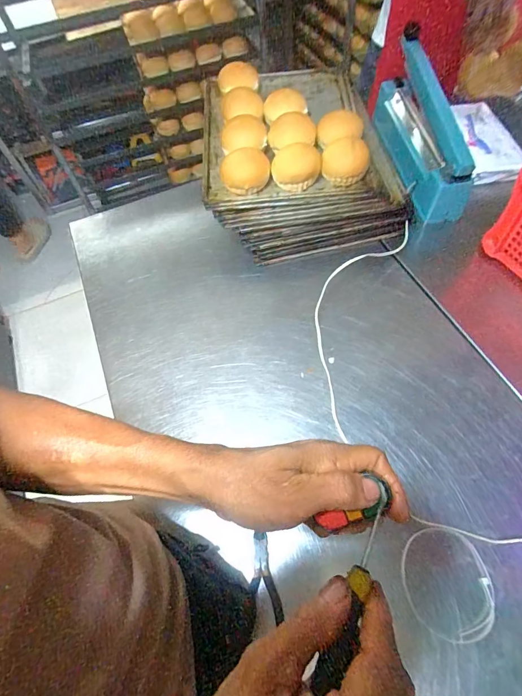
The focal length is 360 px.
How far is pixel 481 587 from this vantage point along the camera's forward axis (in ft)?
1.485

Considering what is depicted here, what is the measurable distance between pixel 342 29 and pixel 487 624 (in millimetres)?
2142

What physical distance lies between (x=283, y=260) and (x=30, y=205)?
180.5 cm

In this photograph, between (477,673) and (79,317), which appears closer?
(477,673)

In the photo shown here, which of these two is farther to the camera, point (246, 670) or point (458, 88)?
point (458, 88)

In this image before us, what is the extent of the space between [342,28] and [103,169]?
1272 mm

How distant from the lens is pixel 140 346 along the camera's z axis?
2.233ft

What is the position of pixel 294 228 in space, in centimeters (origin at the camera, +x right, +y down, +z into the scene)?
(6.5, -23.1, 70.3)

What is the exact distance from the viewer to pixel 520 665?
0.413 m

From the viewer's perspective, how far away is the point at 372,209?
2.237ft

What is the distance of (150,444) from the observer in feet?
0.890

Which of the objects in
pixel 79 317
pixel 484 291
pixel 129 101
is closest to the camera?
pixel 484 291

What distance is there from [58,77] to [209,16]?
60.5 centimetres

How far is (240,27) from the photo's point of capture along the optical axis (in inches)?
48.52

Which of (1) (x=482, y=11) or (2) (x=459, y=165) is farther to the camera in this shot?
(1) (x=482, y=11)

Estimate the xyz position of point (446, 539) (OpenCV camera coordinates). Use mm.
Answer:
(246, 254, 482)

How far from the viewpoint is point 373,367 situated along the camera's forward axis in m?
0.629

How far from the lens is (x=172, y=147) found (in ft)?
4.818

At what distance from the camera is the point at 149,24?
1133 millimetres

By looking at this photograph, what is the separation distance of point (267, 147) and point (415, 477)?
669mm

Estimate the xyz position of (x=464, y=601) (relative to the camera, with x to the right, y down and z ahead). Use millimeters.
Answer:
(252, 315, 450)

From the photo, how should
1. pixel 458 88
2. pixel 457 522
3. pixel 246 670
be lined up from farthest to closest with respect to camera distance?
pixel 458 88 > pixel 457 522 > pixel 246 670

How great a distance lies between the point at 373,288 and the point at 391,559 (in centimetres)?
45.7
